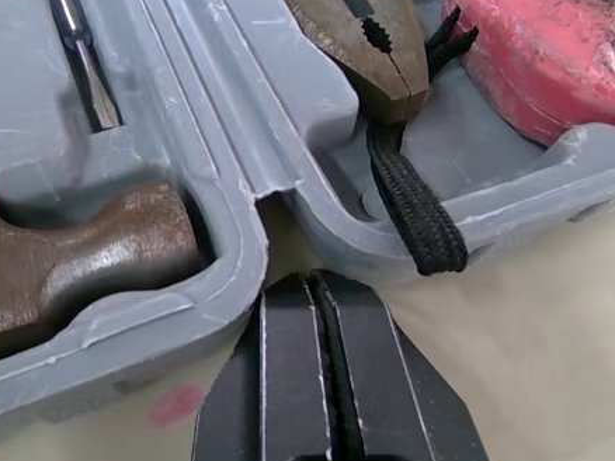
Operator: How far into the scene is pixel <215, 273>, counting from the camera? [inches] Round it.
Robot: 3 in.
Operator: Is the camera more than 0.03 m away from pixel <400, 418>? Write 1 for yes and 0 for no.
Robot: 1
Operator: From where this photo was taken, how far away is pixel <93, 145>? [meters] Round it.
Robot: 0.10 m.
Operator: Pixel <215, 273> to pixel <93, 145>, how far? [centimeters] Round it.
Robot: 4 cm.
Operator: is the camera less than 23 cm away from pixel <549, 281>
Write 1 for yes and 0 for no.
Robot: 1
